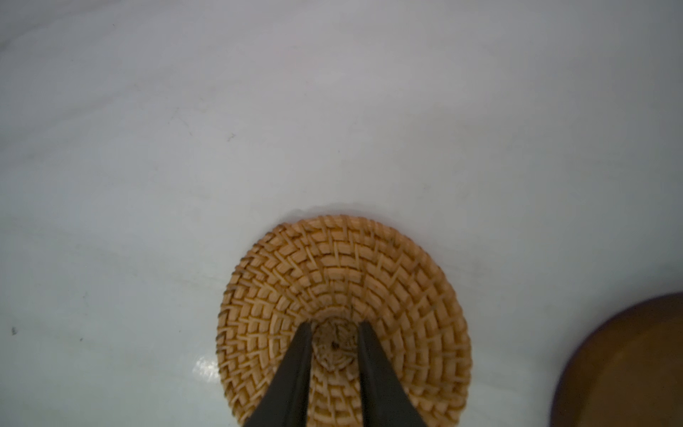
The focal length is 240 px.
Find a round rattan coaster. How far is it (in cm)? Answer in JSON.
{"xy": [335, 272], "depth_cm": 9.6}
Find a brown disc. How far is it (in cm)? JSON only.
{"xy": [598, 380], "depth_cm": 8.4}
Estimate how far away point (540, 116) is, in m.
0.092
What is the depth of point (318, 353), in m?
0.098
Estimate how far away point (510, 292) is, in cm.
9.4
